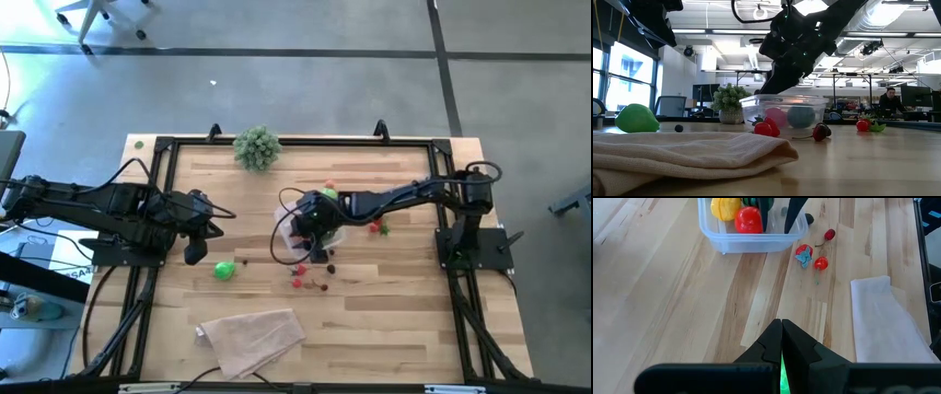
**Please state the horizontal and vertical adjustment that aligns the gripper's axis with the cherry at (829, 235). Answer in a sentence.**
Before approaching the cherry at (829, 235), the arm must first move 11.6 centimetres to the right and 5.2 centimetres up.

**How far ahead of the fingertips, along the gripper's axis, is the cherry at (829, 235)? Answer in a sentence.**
Depth-wise, along the approach, the cherry at (829, 235) lies in front of the fingers by 29.0 centimetres.

